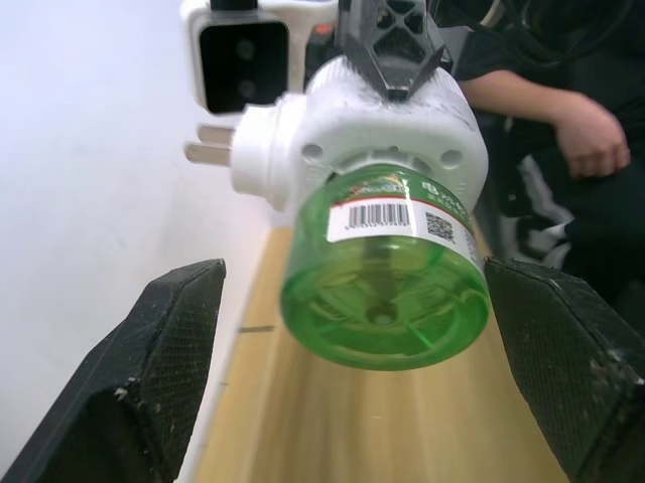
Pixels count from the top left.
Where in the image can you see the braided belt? I'd need a view that shows the braided belt, and this one doesn't.
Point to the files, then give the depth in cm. I can't see the files here.
